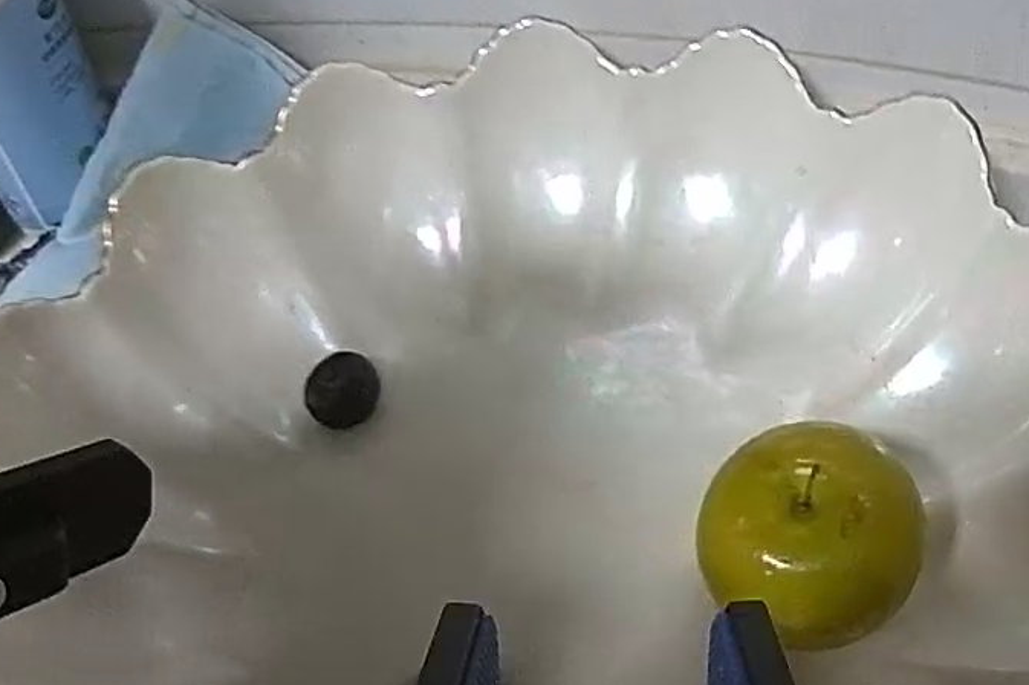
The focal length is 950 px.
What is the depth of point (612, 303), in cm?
27.0
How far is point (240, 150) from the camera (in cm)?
32.5
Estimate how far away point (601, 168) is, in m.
0.27
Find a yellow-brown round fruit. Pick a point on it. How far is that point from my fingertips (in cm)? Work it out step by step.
Where the fingertips would meet: at (611, 634), depth ~ 12.9 cm
Yellow-brown round fruit: at (814, 520), depth ~ 17.8 cm
Ahead = object depth - fingertip depth = 17.8 - 12.9 = 4.9 cm
Right of the fingertips ~ 4.0 cm
Down from the fingertips ~ -0.8 cm
Distance = sqrt(ahead**2 + right**2 + down**2) = sqrt(4.9**2 + 4.0**2 + (-0.8)**2) = 6.4 cm
